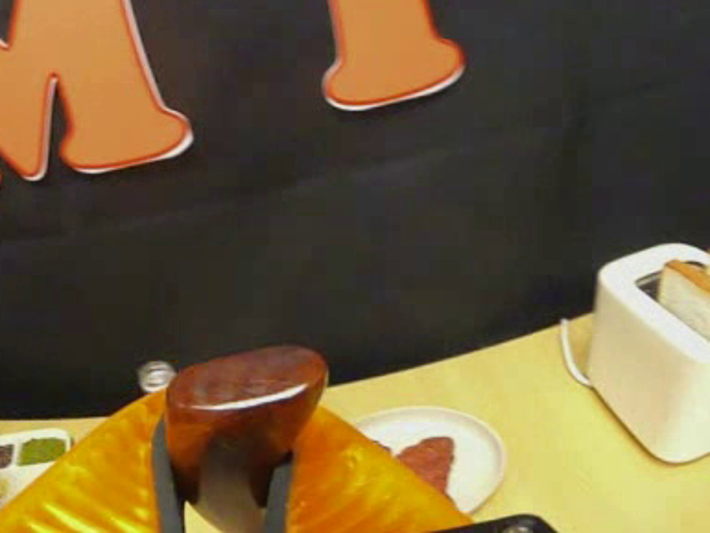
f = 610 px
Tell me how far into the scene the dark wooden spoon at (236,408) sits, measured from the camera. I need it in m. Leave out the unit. 0.095
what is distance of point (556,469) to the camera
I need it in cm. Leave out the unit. 53.4
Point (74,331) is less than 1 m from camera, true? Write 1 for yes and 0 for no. 1
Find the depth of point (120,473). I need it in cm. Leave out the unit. 9.7
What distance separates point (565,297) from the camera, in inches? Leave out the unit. 31.4
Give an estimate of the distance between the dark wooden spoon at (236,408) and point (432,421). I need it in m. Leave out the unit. 0.575
